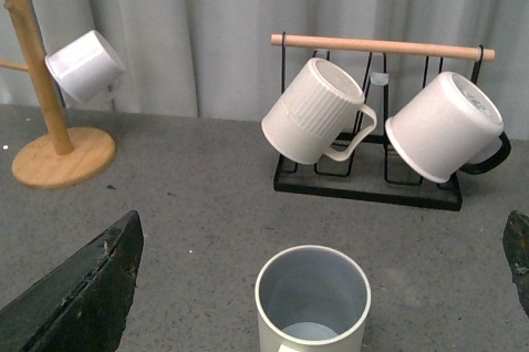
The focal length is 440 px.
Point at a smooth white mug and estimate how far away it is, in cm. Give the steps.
Pixel: (86, 65)
Opposite edges: (71, 43), (100, 90)
Size in pixels = √((100 - 71)² + (90 - 43)²) = 55 px
Actual size ≈ 6.5 cm
Distance from the camera = focal length · actual size / size in pixels = 440 · 6.5 / 55 = 52.0 cm
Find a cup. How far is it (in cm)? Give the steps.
Pixel: (323, 99)
Opposite edges: (290, 158), (352, 80)
Size in pixels = √((352 - 290)² + (158 - 80)²) = 100 px
Actual size ≈ 11.1 cm
Distance from the camera = focal length · actual size / size in pixels = 440 · 11.1 / 100 = 48.8 cm
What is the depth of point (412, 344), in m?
0.374
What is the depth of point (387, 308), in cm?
40.5
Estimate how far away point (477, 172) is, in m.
0.495
